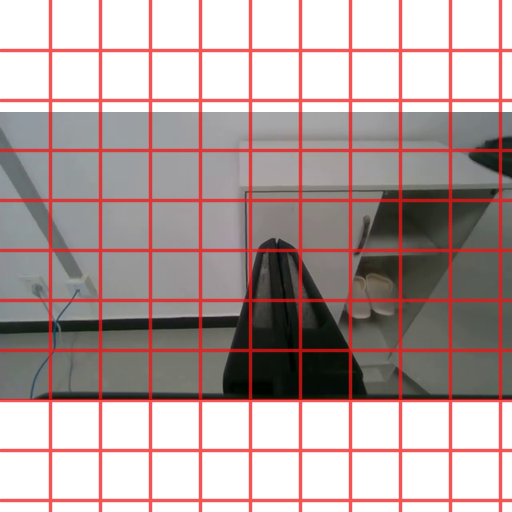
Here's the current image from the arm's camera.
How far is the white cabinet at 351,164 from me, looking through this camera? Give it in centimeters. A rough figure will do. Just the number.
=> 49
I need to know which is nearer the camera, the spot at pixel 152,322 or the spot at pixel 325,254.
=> spot at pixel 325,254
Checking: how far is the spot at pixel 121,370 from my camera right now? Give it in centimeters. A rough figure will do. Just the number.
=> 94
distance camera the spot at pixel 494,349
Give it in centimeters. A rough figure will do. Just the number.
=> 56
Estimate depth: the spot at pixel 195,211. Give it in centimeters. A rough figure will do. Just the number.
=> 74
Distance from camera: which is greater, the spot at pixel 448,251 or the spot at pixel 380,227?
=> spot at pixel 380,227
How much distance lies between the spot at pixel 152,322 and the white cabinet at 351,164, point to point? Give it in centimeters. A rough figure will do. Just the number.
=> 90
